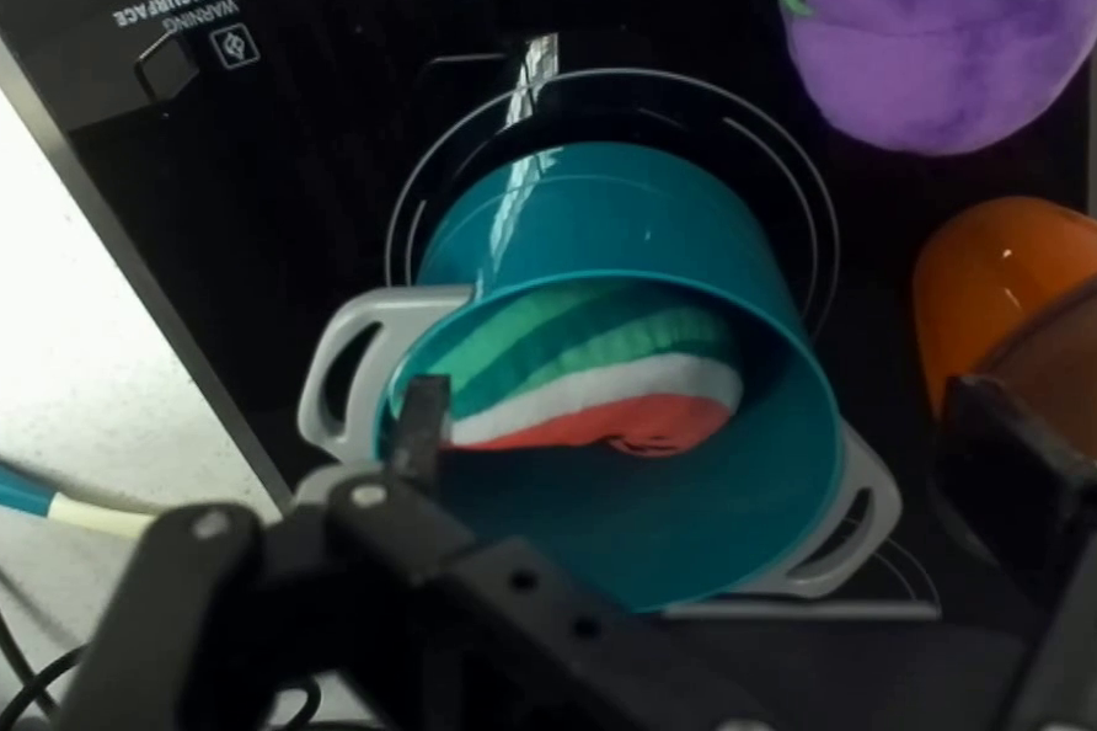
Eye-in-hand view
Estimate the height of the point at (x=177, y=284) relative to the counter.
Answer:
0.0 centimetres.
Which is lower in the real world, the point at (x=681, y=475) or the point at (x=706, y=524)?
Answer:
The point at (x=681, y=475).
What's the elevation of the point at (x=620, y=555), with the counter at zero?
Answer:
7.2 centimetres.
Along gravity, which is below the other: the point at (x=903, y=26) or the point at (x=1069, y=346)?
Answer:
The point at (x=903, y=26).
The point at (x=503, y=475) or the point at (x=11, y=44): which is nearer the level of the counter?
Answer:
The point at (x=11, y=44).
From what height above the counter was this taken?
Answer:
24.5 centimetres.
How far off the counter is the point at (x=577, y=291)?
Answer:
8.2 centimetres.
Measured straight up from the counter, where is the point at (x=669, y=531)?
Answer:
6.7 centimetres.
